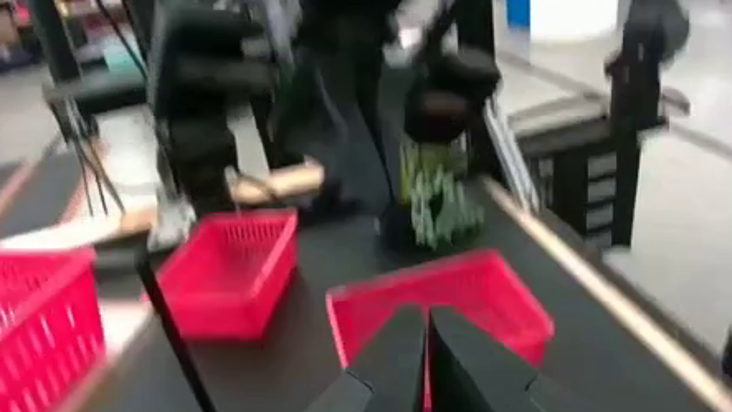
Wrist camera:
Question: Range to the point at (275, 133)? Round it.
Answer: 28 centimetres

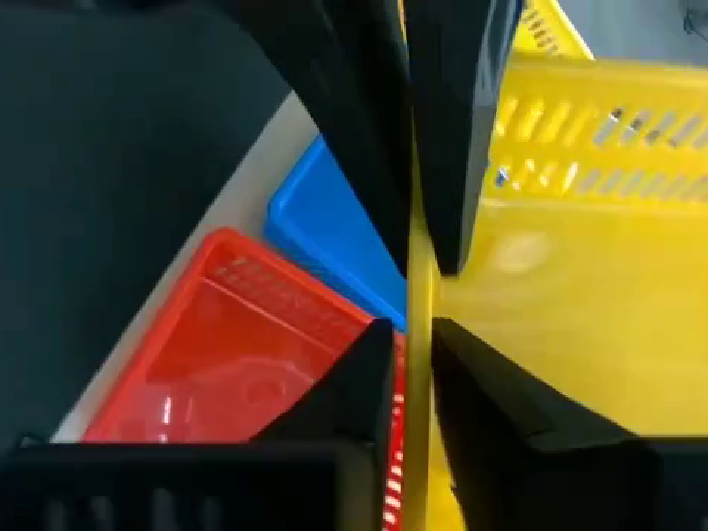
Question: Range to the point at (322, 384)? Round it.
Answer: 7 centimetres

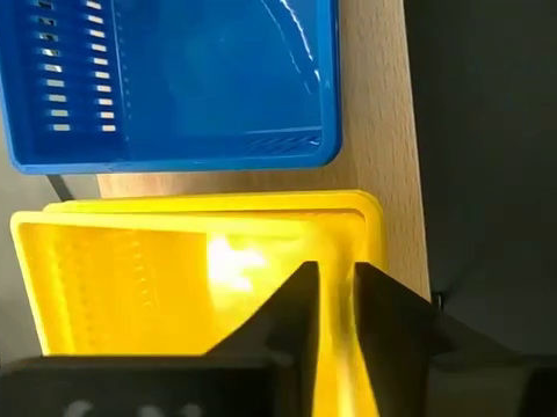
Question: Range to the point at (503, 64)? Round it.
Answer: 26 centimetres

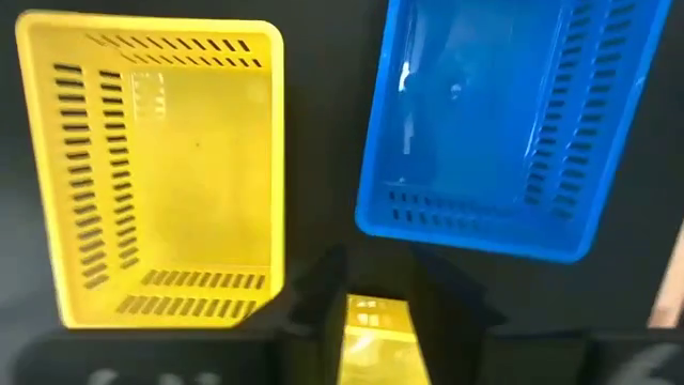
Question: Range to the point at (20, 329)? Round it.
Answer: 23 centimetres

